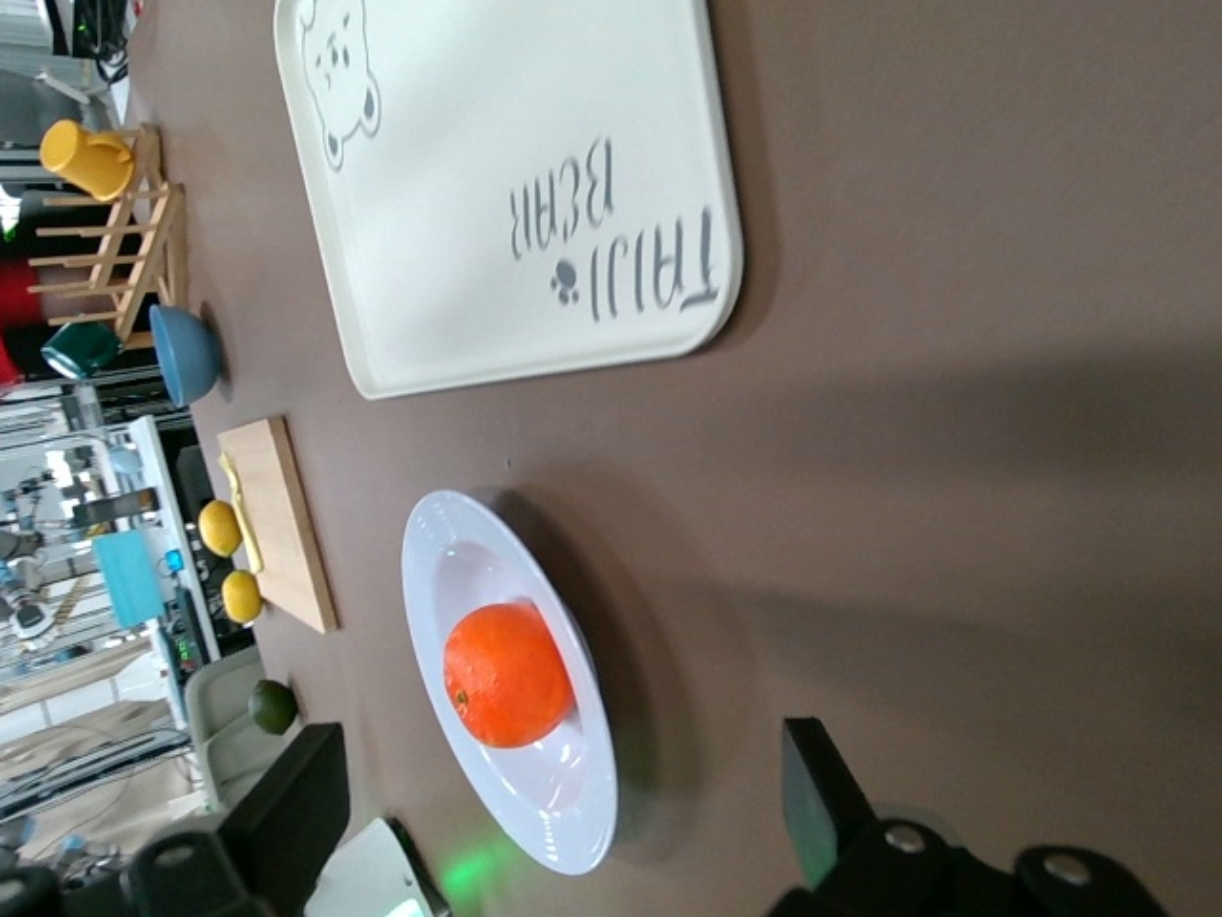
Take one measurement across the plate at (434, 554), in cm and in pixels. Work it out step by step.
Actual size ≈ 21.1 cm
Opposite edges: (436, 493), (587, 871)
Size in pixels = √((587 - 436)² + (871 - 493)²) = 407 px
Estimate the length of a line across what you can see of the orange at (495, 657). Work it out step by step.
Actual size ≈ 7.3 cm
Opposite edges: (473, 612), (537, 741)
Size in pixels = √((537 - 473)² + (741 - 612)²) = 144 px
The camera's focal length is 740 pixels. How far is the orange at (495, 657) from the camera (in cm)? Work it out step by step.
Distance from the camera = focal length · actual size / size in pixels = 740 · 7.3 / 144 = 37.5 cm
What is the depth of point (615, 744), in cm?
39.1
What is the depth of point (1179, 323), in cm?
15.6
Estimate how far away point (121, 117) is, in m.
1.108
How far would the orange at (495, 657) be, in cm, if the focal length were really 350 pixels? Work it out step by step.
Distance from the camera = focal length · actual size / size in pixels = 350 · 7.3 / 144 = 17.7 cm
